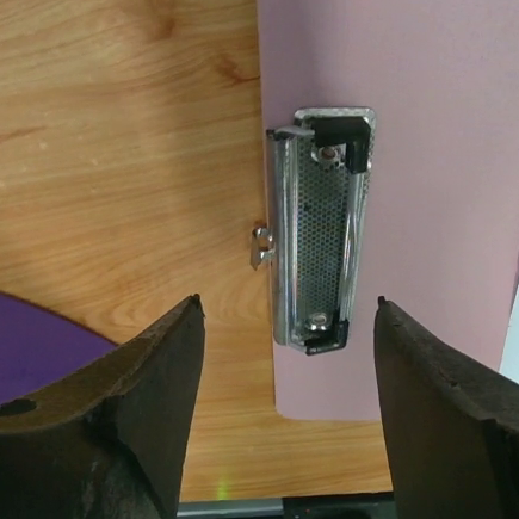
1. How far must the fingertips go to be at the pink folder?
3.1 in
